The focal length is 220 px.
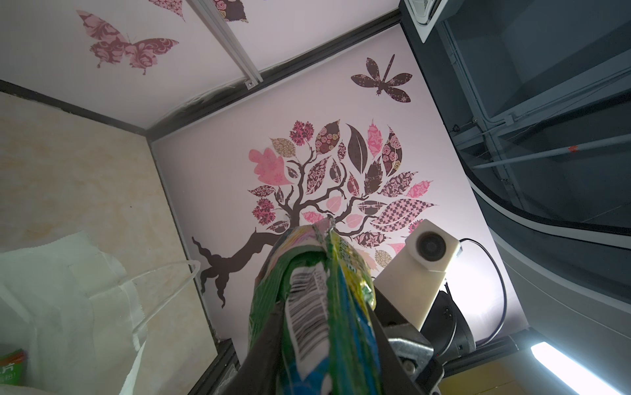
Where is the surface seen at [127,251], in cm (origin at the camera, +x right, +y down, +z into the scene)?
(-46.9, 14.6, 53.7)

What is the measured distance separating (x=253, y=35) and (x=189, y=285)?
71.4cm

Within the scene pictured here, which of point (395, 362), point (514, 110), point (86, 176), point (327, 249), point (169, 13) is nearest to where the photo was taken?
point (395, 362)

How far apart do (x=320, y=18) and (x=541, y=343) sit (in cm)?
107.0

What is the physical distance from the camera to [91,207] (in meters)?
0.500

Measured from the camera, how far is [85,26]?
441mm

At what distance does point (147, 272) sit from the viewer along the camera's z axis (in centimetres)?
55.7

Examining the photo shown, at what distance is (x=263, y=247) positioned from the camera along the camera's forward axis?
764 millimetres

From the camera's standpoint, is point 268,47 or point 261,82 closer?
point 268,47

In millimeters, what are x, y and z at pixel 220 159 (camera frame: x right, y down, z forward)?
(-355, -98, 791)

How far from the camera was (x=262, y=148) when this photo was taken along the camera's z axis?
77.9cm

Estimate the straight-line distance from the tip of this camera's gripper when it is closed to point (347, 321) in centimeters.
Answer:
2.8

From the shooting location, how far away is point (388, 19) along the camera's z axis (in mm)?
751

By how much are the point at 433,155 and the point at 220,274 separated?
823mm

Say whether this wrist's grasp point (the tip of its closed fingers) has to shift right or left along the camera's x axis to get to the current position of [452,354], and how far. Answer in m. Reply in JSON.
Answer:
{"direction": "right", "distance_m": 0.132}

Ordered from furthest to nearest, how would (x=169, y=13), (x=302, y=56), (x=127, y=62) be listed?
1. (x=302, y=56)
2. (x=127, y=62)
3. (x=169, y=13)

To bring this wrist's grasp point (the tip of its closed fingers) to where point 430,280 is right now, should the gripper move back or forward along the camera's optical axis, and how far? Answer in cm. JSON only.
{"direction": "forward", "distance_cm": 8.4}

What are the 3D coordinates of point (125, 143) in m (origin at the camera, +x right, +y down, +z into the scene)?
(-0.575, -0.124, 0.651)

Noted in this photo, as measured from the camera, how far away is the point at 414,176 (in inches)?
28.78

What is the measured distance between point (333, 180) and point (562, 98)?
2287mm

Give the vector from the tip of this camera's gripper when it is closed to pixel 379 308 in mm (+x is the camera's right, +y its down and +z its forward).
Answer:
(48, 36, 76)

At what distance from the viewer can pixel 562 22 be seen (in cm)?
197.3

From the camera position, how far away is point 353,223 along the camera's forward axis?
74.1cm

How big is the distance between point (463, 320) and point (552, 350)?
65.0 cm

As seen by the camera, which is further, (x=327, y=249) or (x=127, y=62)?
(x=127, y=62)

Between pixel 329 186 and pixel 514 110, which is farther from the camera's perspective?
pixel 514 110

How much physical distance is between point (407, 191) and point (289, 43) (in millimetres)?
581
